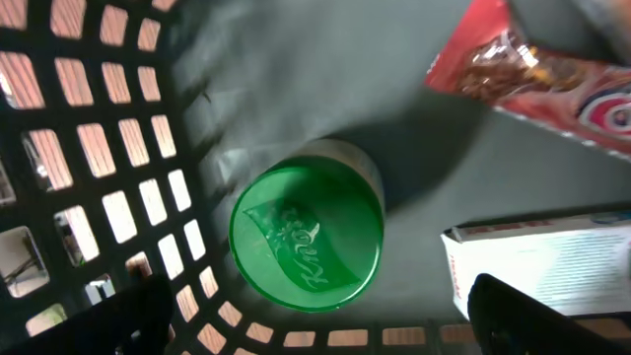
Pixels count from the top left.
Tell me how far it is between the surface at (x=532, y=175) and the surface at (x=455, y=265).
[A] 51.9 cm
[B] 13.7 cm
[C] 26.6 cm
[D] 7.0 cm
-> D
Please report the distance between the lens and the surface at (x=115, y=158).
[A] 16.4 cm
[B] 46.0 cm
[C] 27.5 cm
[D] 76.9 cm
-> A
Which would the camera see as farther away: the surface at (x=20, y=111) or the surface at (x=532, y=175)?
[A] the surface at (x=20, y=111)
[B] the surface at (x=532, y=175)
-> B
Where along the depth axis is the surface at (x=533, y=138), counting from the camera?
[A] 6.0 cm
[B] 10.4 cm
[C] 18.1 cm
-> C
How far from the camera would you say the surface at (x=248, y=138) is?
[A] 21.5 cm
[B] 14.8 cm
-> A
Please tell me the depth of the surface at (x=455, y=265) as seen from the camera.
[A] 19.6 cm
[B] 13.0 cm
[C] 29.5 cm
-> A
